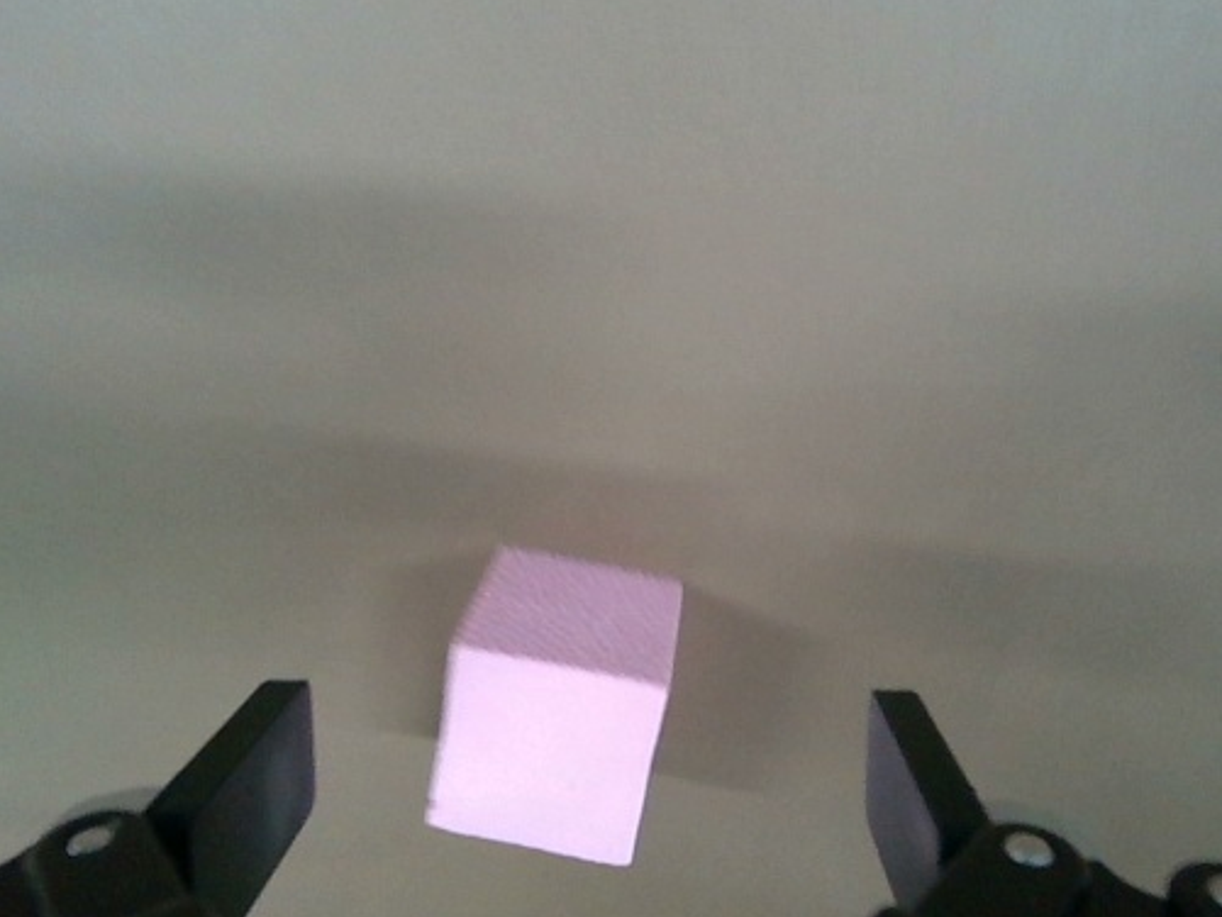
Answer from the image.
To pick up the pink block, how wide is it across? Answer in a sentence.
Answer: I'd say 5.7 centimeters.
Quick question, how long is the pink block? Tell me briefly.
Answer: Around 8.0 centimeters, longest side.
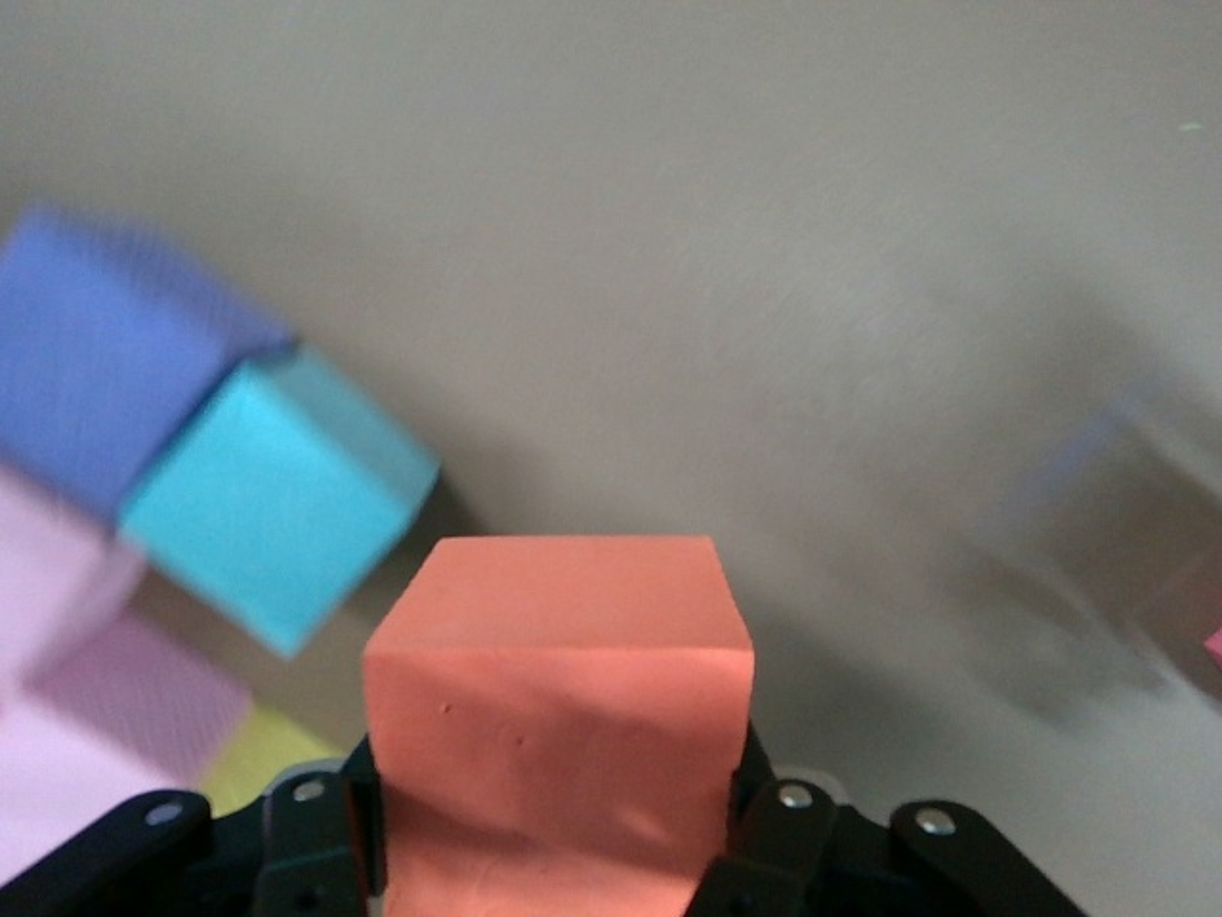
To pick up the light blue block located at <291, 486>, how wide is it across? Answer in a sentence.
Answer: I'd say 6.3 centimeters.
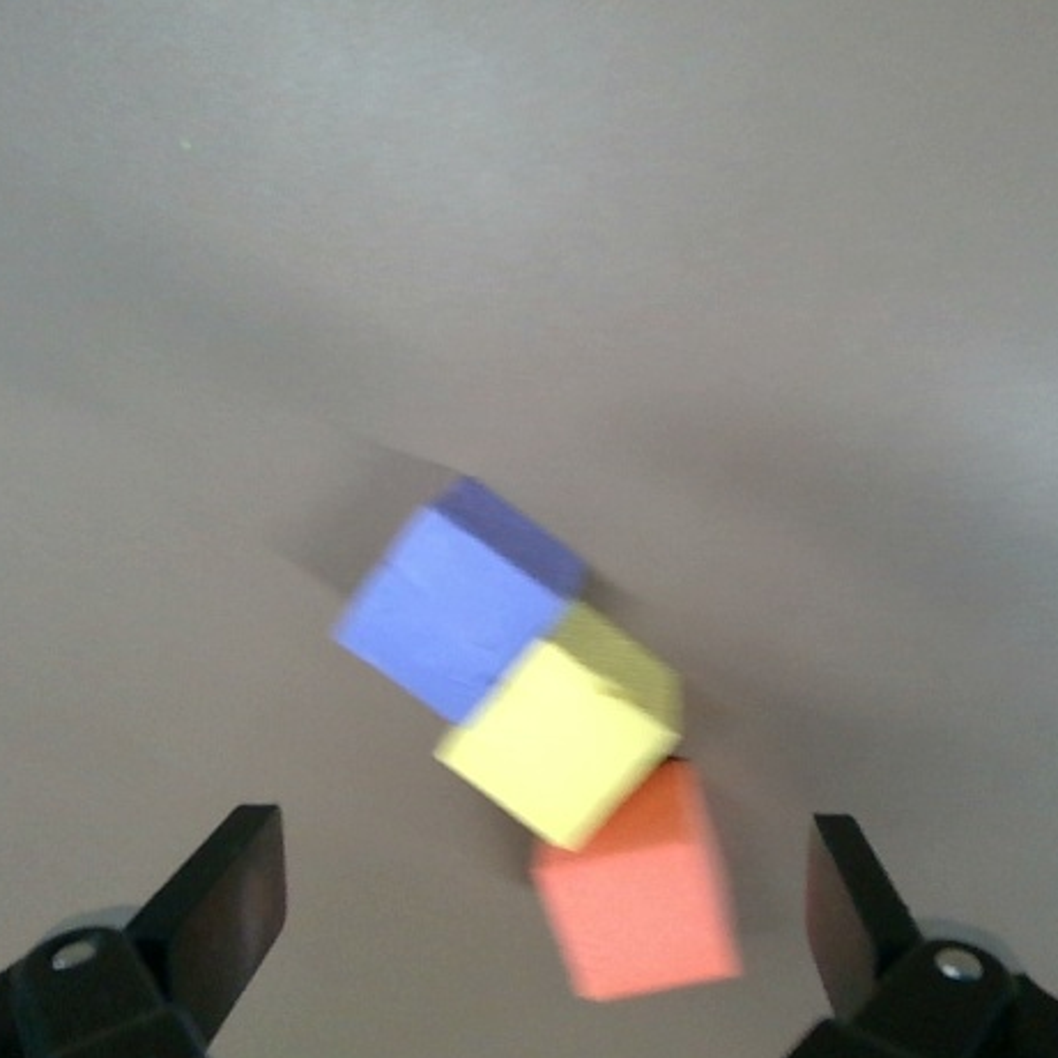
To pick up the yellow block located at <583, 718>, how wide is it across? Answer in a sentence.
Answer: I'd say 8.2 centimeters.
